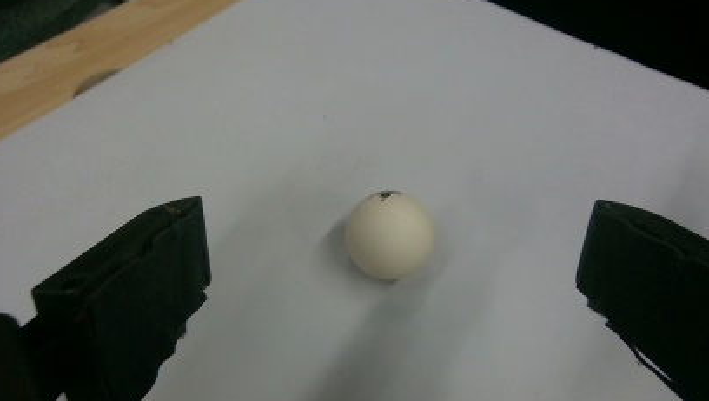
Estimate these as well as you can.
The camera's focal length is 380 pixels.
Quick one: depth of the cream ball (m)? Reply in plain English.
The camera is 0.155 m from the cream ball.

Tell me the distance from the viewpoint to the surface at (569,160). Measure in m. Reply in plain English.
Depth: 0.228 m.

